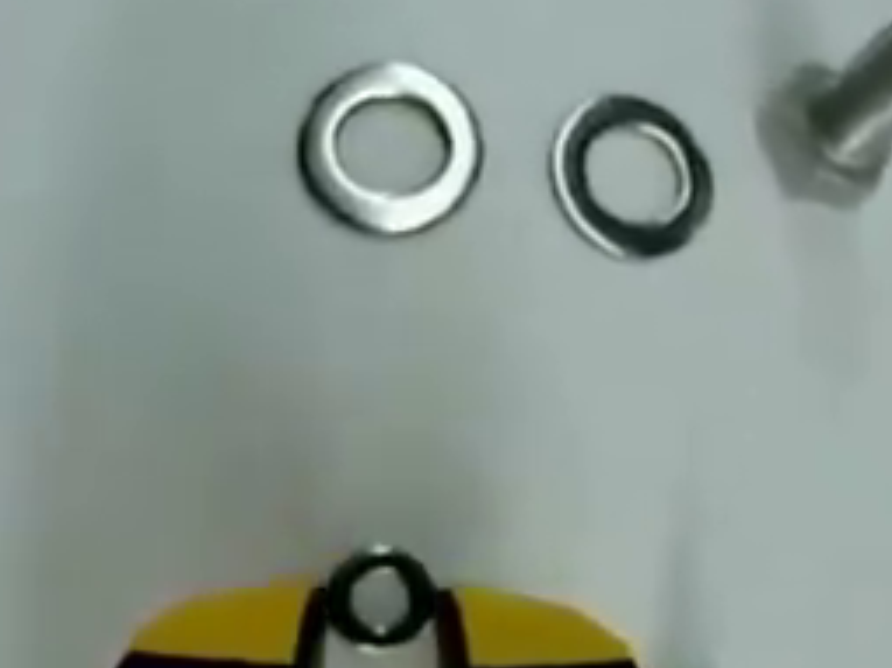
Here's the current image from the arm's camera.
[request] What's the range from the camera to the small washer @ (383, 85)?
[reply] ~147 mm
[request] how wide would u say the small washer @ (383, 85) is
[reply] ~35 mm
